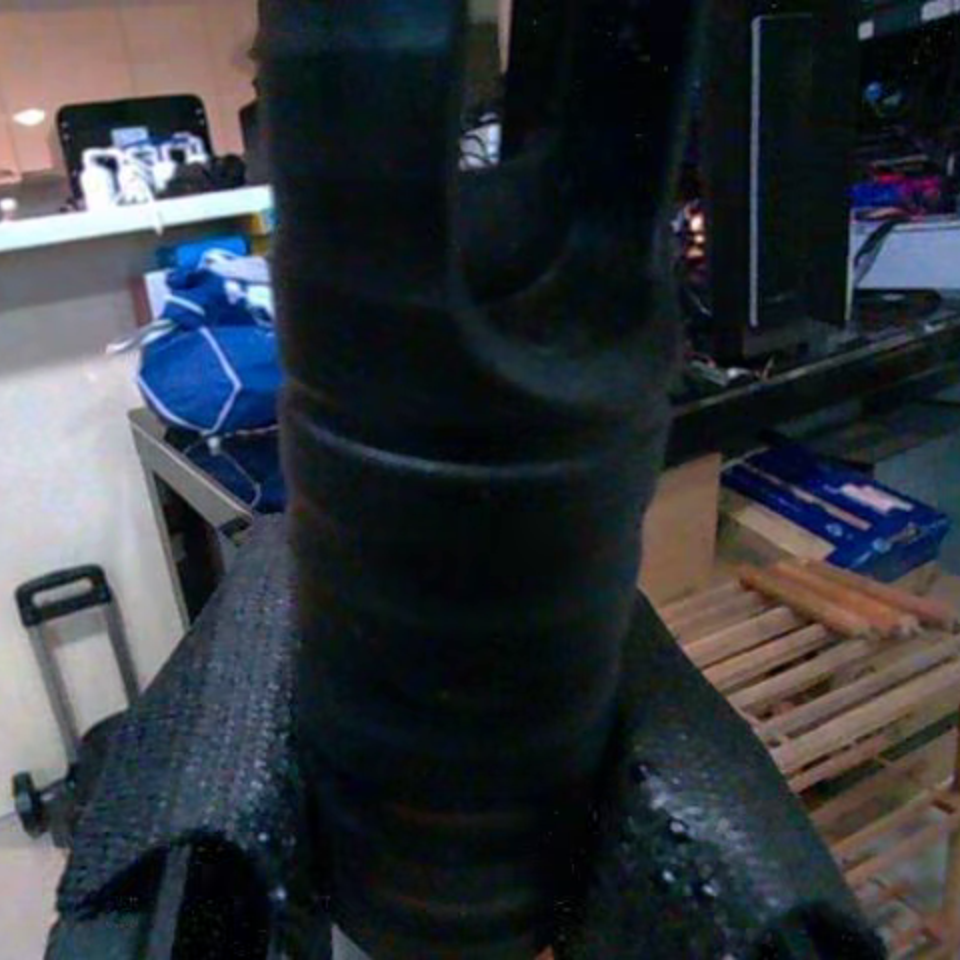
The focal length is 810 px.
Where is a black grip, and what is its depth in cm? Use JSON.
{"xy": [97, 595], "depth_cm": 142.9}
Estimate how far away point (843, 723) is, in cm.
74.3
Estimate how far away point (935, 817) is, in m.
0.894
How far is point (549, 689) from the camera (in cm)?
5.7
